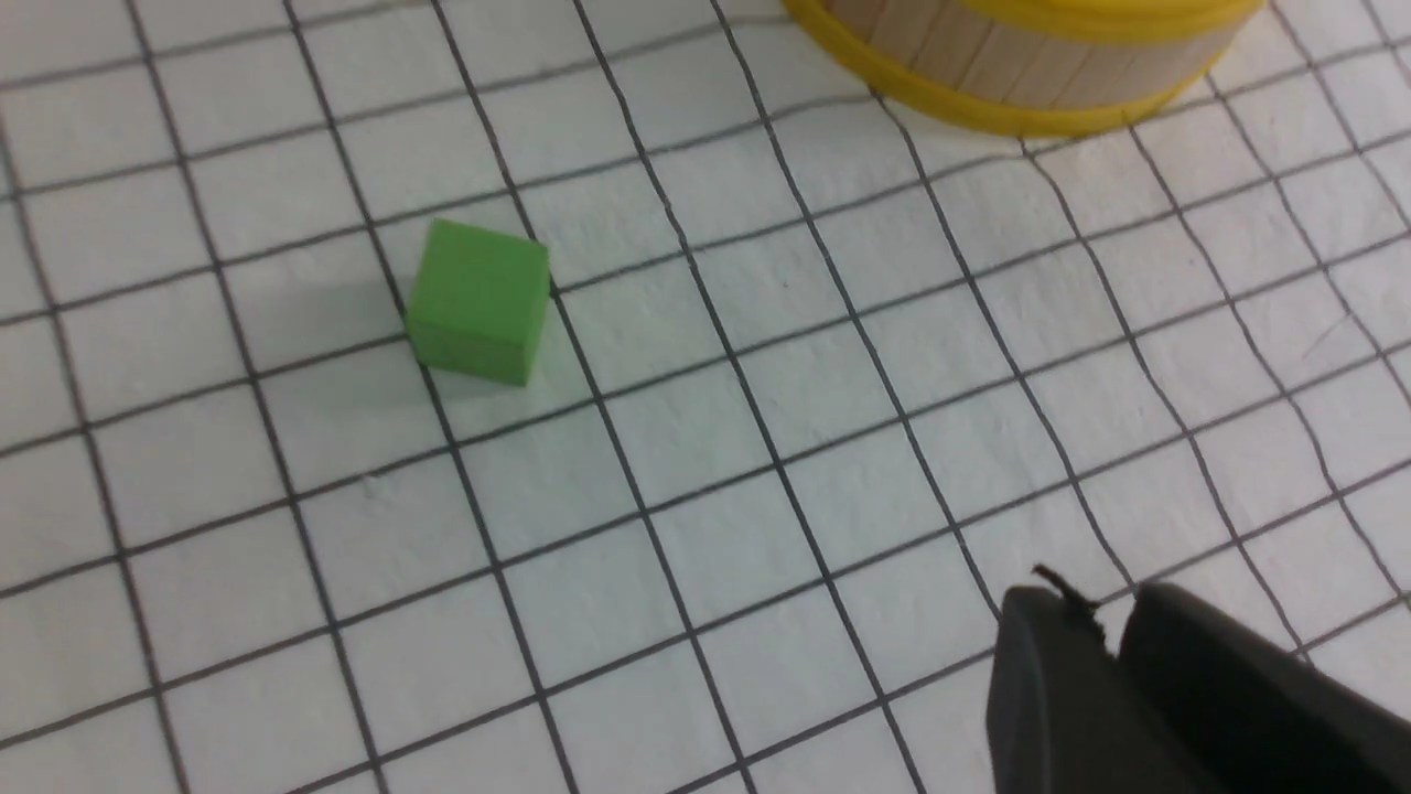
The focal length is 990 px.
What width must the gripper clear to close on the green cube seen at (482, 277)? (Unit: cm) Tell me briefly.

3.7 cm

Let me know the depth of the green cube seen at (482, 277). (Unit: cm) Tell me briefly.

Looks like 28.8 cm.

